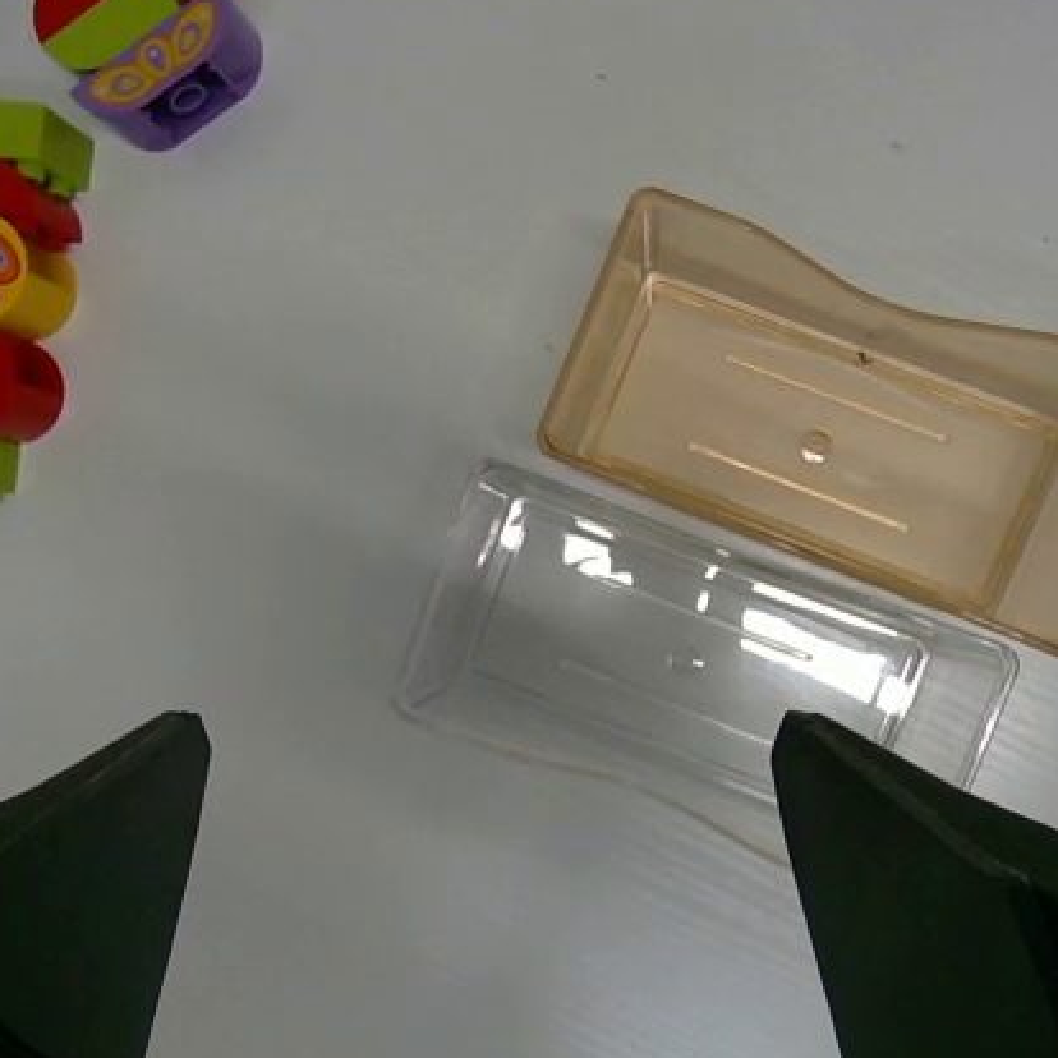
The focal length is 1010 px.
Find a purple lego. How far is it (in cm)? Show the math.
Pixel: (195, 65)
Opposite edges: (113, 126), (248, 22)
Span in pixels = √((248 - 113)² + (126 - 22)²) = 170 px
True span ≈ 5.9 cm
Depth = focal length × true span / span in pixels = 1010 × 5.9 / 170 = 35.1 cm
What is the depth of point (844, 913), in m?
0.12
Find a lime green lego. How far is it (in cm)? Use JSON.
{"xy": [19, 131], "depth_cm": 34.1}
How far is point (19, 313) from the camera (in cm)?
34.9
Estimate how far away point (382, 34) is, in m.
0.35
